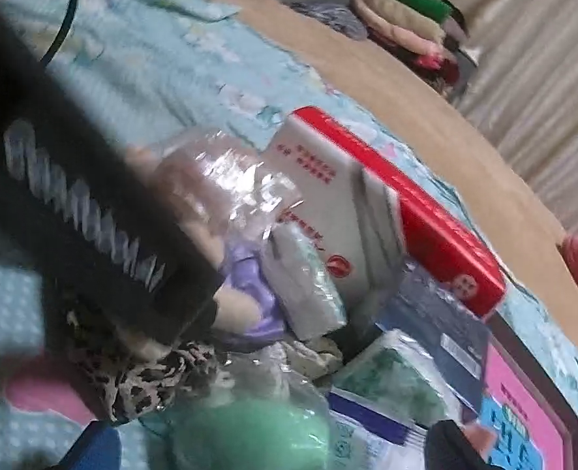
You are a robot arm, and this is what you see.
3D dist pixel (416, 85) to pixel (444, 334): 1.366 m.
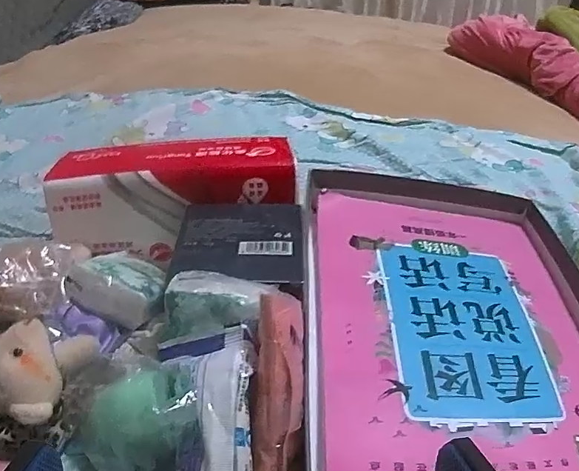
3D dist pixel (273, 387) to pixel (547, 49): 1.054 m.
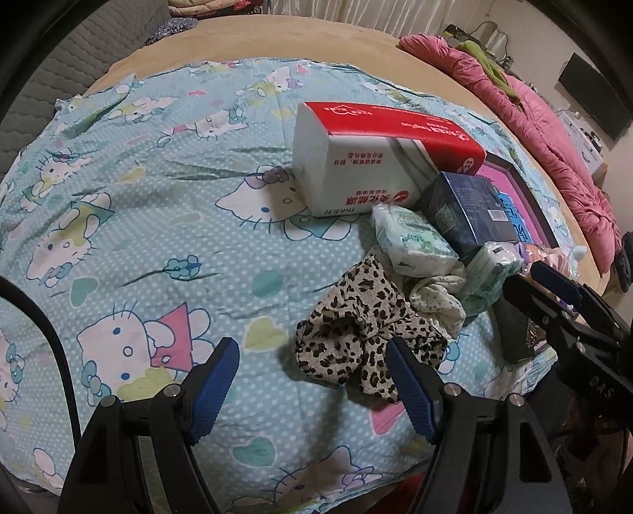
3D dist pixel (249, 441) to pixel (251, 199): 0.186 m.
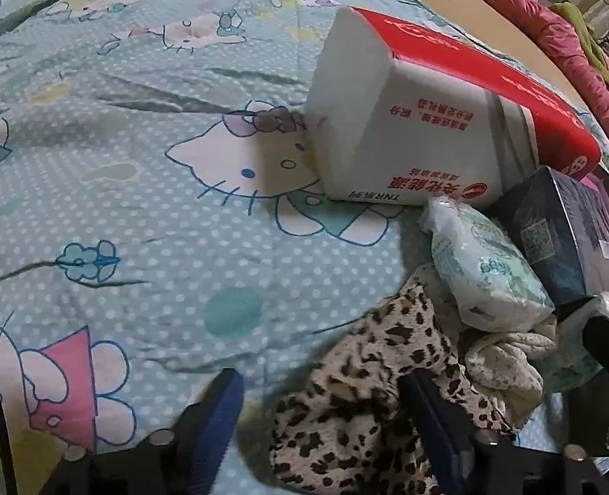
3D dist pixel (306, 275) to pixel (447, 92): 0.094 m.
